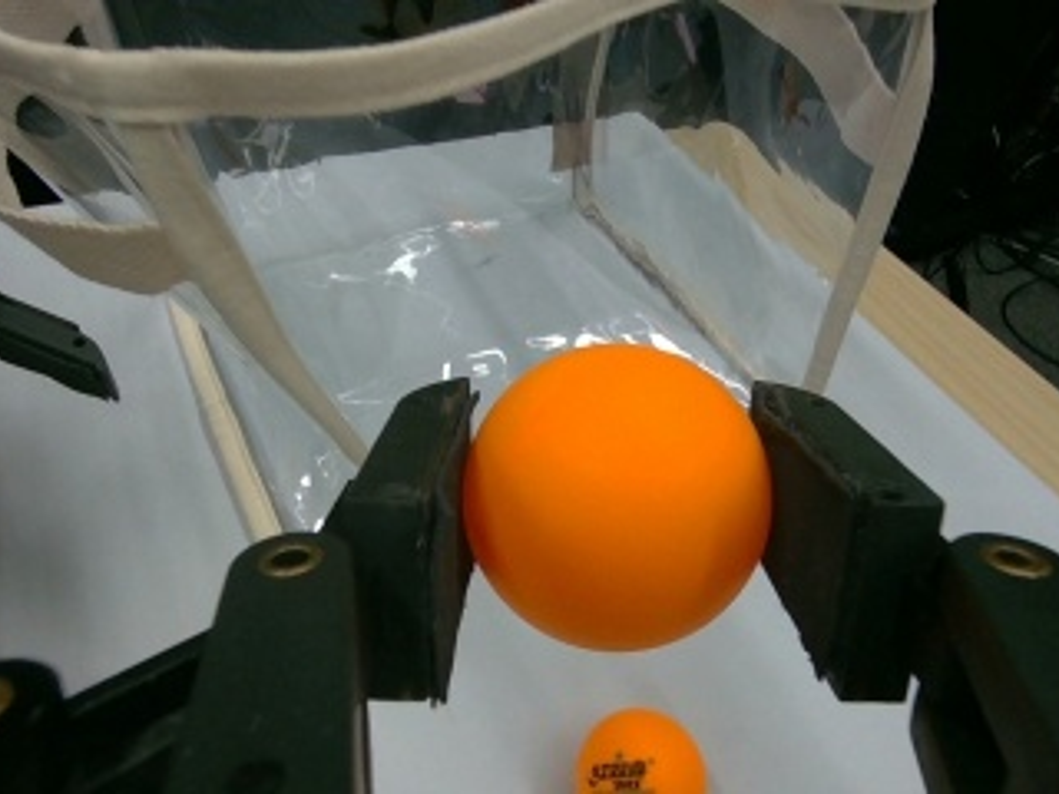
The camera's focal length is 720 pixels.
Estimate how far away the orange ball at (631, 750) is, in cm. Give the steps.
Real span ≈ 3.5 cm
Edge pixels: (580, 750), (696, 750)
Apparent span = 696 - 580 = 116 px
Distance from the camera = focal length × real span / apparent span = 720 × 3.5 / 116 = 21.7 cm
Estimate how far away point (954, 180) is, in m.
1.431
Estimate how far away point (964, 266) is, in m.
1.539
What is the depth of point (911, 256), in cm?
150.8
